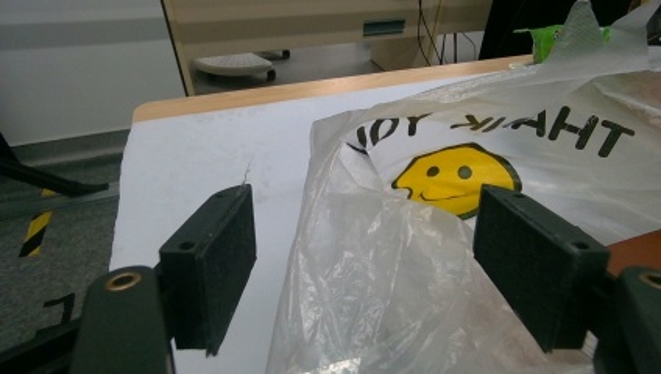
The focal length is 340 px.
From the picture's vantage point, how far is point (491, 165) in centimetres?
28.0

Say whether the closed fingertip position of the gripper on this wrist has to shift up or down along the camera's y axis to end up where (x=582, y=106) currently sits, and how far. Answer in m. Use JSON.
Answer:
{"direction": "up", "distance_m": 0.065}

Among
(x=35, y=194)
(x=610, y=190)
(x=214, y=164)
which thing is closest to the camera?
(x=610, y=190)

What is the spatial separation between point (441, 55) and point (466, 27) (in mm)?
173

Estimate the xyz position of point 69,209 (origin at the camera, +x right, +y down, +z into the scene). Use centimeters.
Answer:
(-85.4, 7.2, 109.4)

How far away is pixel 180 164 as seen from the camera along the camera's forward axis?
1.136 ft

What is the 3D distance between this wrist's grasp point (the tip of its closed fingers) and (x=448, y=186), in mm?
193

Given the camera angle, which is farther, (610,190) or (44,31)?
(44,31)

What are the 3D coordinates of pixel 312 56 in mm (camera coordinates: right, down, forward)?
(-117, -815, 2105)

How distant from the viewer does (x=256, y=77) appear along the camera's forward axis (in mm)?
1854

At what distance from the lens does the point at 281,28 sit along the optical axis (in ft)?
4.491

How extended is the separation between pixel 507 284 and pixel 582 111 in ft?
0.708

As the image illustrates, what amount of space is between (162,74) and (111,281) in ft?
4.638

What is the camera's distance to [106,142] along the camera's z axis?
1312mm

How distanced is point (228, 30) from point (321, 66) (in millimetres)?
788

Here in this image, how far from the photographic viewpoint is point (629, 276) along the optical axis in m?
0.062

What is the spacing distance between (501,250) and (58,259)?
120.4cm

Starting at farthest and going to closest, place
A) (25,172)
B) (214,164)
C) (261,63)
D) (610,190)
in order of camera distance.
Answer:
(261,63) > (25,172) > (214,164) > (610,190)

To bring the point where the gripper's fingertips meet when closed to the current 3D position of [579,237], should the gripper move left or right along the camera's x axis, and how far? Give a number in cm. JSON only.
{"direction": "right", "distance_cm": 4.2}

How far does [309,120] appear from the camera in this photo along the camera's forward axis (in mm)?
426

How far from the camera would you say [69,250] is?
0.976m

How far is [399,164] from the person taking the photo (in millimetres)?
272

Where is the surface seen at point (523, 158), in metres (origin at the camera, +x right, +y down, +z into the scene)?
(0.157, -0.024, 0.276)

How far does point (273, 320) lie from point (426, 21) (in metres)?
1.627

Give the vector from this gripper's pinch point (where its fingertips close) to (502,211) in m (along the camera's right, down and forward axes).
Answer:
(0.036, -0.001, -0.025)

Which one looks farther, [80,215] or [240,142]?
[80,215]
